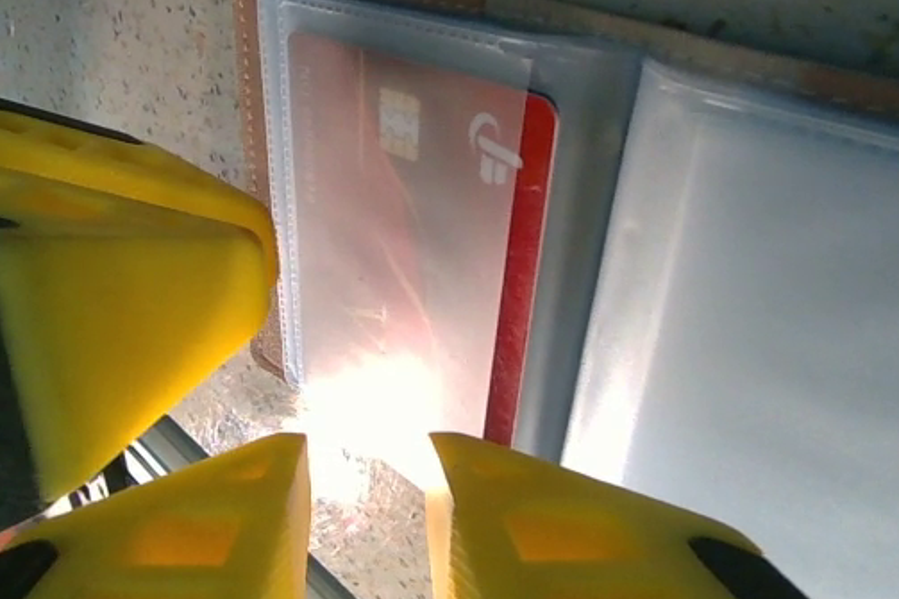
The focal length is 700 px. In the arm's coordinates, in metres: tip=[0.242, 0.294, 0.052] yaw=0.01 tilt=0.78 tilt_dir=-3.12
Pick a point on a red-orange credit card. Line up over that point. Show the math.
Red-orange credit card: pixel (422, 163)
Spot straight below the gripper: (502, 358)
Offset right in the picture ~ -0.018 m
Offset up in the picture ~ 0.029 m
Picture right, in the arm's axes = (cos(yaw), sin(yaw)) = (cos(0.01), sin(0.01)) = (1.000, 0.010)
Picture up, in the arm's axes = (-sin(yaw), cos(yaw)) = (-0.010, 1.000)
Move = offset right * picture right + offset up * picture up = -0.018 * (1.000, 0.010) + 0.029 * (-0.010, 1.000) = (-0.018, 0.029) m
Target = tip + move = (0.242, 0.294) + (-0.018, 0.029) = (0.224, 0.323) m
Length of the move = sqrt((-0.018)**2 + 0.029**2) = 0.034 m
Lined up to begin with (within 0.02 m)? 0.034 >= 0.02, so no
